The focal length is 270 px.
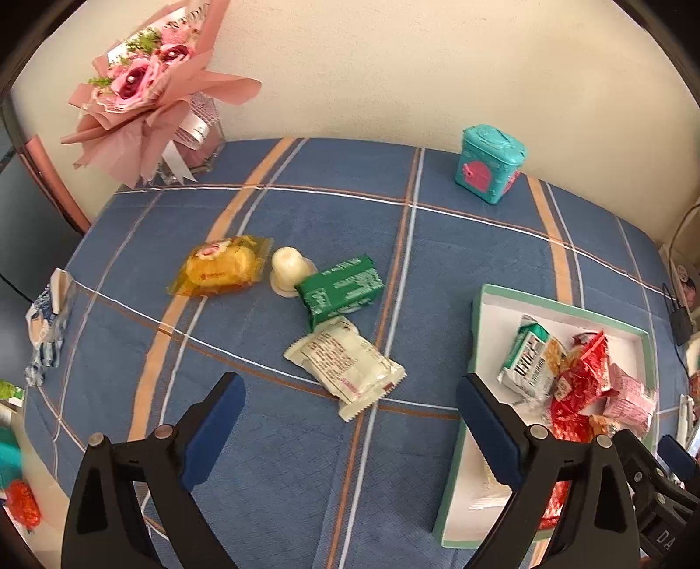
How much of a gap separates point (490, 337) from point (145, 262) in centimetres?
43.3

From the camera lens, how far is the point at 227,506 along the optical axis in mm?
168

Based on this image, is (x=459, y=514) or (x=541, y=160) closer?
(x=459, y=514)

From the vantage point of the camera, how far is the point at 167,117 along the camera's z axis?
0.701 ft

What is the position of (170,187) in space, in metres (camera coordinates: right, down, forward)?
(-0.321, -0.204, 0.375)

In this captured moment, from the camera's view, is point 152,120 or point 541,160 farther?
point 541,160

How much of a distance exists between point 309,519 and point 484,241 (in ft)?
1.095

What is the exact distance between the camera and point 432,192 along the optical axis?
1.055 feet

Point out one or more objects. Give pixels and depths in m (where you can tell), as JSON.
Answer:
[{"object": "green packet", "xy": [339, 287], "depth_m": 0.236}, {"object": "pale jelly cup", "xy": [289, 268], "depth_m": 0.242}, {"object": "blue-and-white wrapper", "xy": [47, 327]}, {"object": "white packet", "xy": [345, 367], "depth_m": 0.210}, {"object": "pink bouquet", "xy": [145, 86]}, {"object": "teal tin", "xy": [493, 163], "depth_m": 0.265}]

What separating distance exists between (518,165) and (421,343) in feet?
0.831

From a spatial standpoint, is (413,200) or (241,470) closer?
(241,470)

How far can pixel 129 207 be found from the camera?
0.368 meters

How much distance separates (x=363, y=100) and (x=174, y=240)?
371mm

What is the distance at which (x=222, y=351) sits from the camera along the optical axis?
0.237 m

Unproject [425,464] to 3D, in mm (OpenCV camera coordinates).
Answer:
(63, 134, 185)

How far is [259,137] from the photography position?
449 millimetres

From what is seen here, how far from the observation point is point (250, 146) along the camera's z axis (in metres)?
0.410

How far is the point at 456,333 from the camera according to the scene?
236mm
